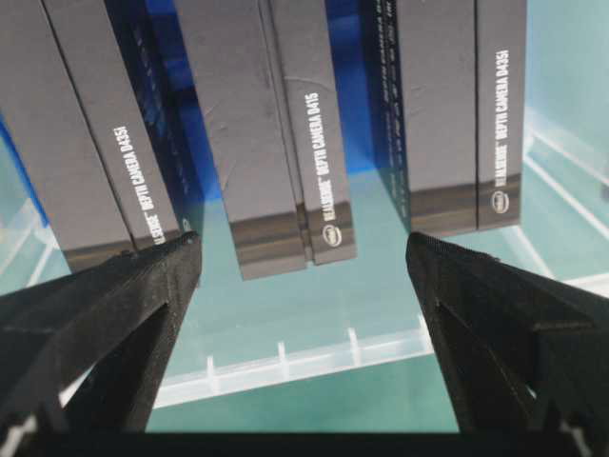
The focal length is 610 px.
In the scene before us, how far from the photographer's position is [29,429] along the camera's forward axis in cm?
8.7

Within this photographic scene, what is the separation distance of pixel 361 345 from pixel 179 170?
12.3 centimetres

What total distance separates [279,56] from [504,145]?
105 mm

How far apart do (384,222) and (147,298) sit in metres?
0.240

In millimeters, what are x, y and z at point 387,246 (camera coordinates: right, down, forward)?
(52, 12, 339)

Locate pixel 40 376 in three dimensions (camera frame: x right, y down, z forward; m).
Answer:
(-0.038, 0.023, 0.089)

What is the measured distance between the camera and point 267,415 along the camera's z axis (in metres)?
0.479

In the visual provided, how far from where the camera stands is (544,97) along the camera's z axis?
340mm

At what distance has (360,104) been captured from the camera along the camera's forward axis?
1.118ft

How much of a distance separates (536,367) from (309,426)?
1.391 ft

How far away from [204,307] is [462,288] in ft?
0.667

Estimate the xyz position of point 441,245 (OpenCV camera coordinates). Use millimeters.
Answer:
(35, 5, 145)

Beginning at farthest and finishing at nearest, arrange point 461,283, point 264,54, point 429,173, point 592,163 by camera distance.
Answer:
1. point 592,163
2. point 429,173
3. point 264,54
4. point 461,283

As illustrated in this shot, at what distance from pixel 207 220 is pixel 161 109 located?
0.090 meters

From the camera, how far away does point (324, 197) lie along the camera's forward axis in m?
0.268

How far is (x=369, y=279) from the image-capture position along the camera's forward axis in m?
0.315

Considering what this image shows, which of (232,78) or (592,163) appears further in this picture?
(592,163)

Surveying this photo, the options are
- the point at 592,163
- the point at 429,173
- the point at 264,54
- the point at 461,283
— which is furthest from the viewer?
the point at 592,163

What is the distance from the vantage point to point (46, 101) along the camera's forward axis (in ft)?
0.778

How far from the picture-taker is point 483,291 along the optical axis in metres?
0.112

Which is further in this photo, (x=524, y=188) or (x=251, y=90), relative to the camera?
(x=524, y=188)

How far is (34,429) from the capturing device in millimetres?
88

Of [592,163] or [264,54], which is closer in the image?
[264,54]
